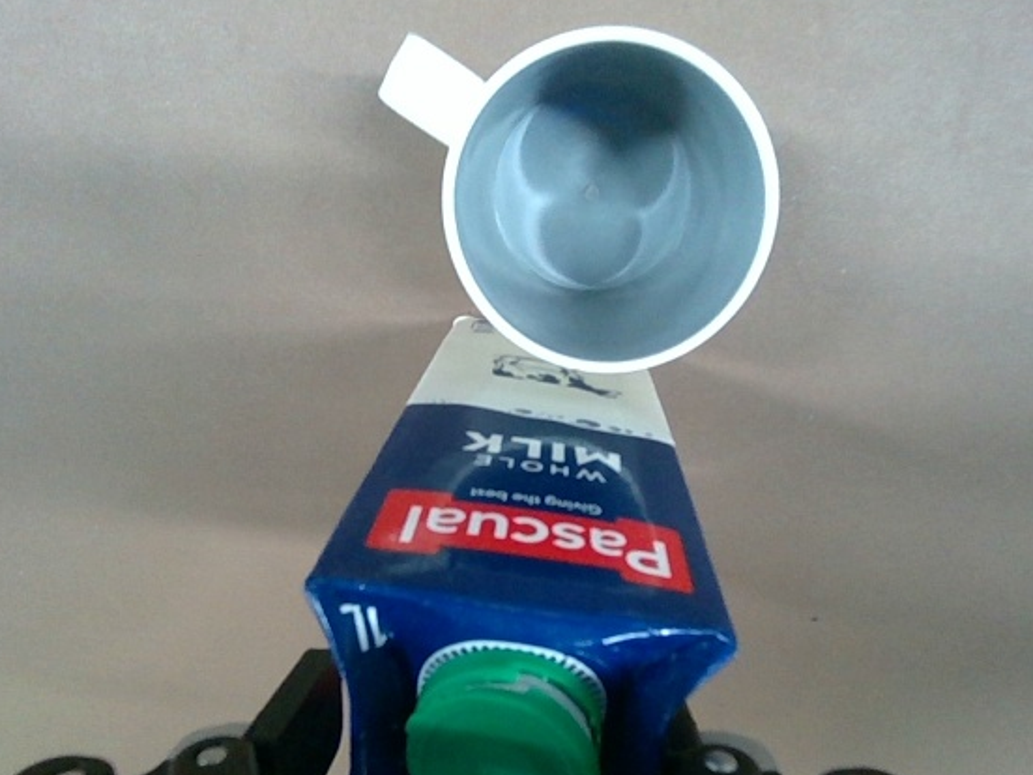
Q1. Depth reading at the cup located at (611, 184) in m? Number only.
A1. 0.264

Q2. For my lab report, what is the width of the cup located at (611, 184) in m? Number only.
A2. 0.081

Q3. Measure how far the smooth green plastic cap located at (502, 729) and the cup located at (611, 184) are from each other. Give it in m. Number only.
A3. 0.209

